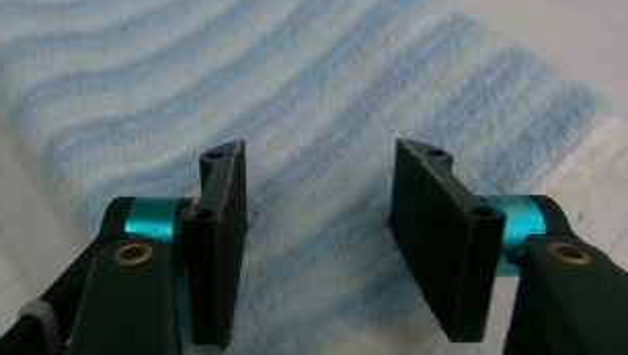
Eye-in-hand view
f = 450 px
### Could you tell me how far apart the point at 126,109 and the point at 464,353 really are? Give it in cm. Answer in a sentence.
The distance is about 11.5 centimetres.

### whats closer to the camera the point at 257,249 or the striped cloth seen at 179,70
Tell me briefly.
The point at 257,249, I think.

### What is the distance between the camera and the point at 409,353? Give it in cm. Tell me briefly.
Looks like 10.8 centimetres.

### What distance separates the striped cloth seen at 179,70 from the point at 409,353? Give it in cm. Answer in a sentence.
I'd say 11.1 centimetres.

### Work out how far the point at 224,50 is from the camera's viewpoint. Give it in cm. Tell me briefly.
Roughly 15.4 centimetres.

